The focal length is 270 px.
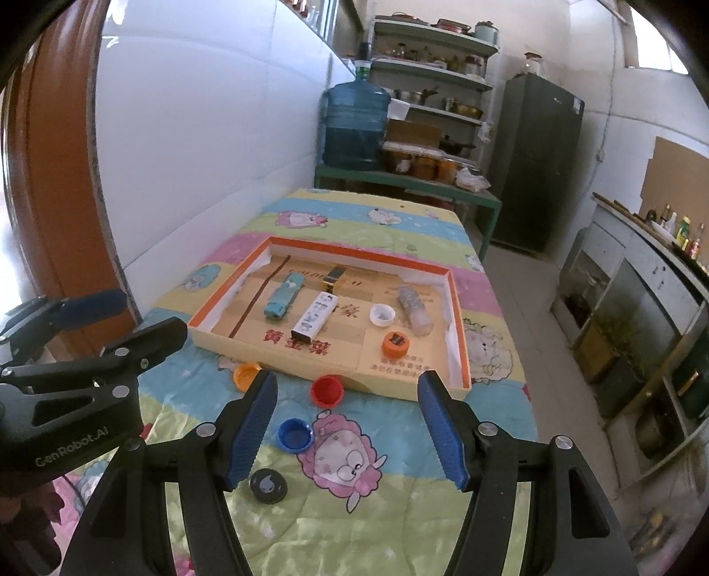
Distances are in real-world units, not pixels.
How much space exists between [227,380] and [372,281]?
0.252 meters

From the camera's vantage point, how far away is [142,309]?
0.295 m

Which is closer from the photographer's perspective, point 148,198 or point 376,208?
point 148,198

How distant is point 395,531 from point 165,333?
8.25 inches

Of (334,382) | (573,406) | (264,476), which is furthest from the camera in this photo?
(573,406)

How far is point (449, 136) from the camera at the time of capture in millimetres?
1872

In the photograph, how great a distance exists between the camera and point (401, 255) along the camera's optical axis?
1.605 feet

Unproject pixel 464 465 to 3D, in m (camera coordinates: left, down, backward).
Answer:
(-0.032, 0.046, -0.062)

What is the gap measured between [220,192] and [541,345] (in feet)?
4.625

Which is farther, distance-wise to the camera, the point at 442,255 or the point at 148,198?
the point at 442,255

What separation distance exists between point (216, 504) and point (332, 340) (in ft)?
0.863

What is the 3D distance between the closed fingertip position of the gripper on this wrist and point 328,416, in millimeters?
125

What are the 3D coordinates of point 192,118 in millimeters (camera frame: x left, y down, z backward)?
(236, -279, -291)

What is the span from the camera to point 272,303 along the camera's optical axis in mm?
324

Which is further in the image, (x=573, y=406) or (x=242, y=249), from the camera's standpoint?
(x=573, y=406)

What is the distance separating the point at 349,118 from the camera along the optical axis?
3.045ft

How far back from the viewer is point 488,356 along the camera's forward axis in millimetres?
311

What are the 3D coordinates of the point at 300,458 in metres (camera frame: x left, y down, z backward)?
(0.041, 0.129, -0.199)

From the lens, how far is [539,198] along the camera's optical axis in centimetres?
164.2

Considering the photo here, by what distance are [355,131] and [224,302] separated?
3.176 ft

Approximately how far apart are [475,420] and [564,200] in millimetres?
2439

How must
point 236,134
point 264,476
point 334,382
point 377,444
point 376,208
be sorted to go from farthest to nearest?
point 376,208
point 236,134
point 334,382
point 377,444
point 264,476

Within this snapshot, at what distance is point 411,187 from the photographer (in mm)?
1024

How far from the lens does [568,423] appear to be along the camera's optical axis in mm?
742

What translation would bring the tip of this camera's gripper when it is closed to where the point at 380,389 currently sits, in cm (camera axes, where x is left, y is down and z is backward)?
(-2.8, 4.5, -12.0)

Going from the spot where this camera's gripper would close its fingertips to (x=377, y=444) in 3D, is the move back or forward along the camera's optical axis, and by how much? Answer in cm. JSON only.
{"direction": "forward", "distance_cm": 8.7}

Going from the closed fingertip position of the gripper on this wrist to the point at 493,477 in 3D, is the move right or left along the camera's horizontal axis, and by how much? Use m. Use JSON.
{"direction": "right", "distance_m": 0.036}
